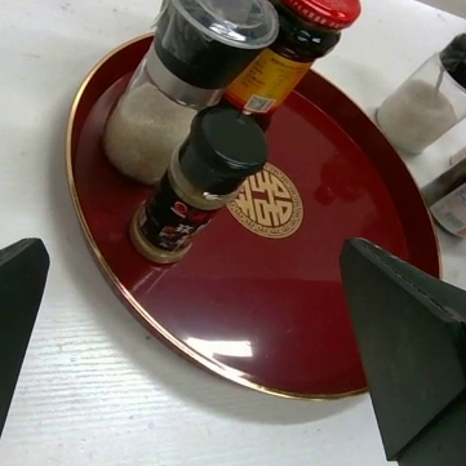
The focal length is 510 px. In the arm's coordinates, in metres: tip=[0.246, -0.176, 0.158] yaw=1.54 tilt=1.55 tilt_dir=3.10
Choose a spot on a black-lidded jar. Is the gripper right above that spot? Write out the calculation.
Black-lidded jar: pixel (223, 149)
Spot straight below the gripper: (70, 386)
Offset right in the image ≈ 0.030 m
Offset up in the image ≈ 0.080 m
Image right, in the arm's axes = (cos(yaw), sin(yaw)) = (cos(1.54), sin(1.54)) = (0.031, 1.000)
Image up, in the arm's axes = (-sin(yaw), cos(yaw)) = (-1.000, 0.031)
Move = offset right * image right + offset up * image up = 0.030 * (0.031, 1.000) + 0.080 * (-1.000, 0.031) = (-0.079, 0.032) m
Goal = tip + move = (0.246, -0.176) + (-0.079, 0.032) = (0.167, -0.144) m
Length of the move = sqrt((-0.079)^2 + 0.032^2) = 0.085 m
Lined up (within 0.02 m)? 0.085 >= 0.02, so no
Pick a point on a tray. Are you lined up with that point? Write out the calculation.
Tray: pixel (252, 306)
Spot straight below the gripper: (70, 386)
Offset right in the image ≈ 0.105 m
Offset up in the image ≈ 0.062 m
Image right, in the arm's axes = (cos(yaw), sin(yaw)) = (cos(1.54), sin(1.54)) = (0.031, 1.000)
Image up, in the arm's axes = (-sin(yaw), cos(yaw)) = (-1.000, 0.031)
Move = offset right * image right + offset up * image up = 0.105 * (0.031, 1.000) + 0.062 * (-1.000, 0.031) = (-0.059, 0.107) m
Goal = tip + move = (0.246, -0.176) + (-0.059, 0.107) = (0.187, -0.069) m
Length of the move = sqrt((-0.059)^2 + 0.107^2) = 0.122 m
Lined up (within 0.02 m)? 0.122 >= 0.02, so no
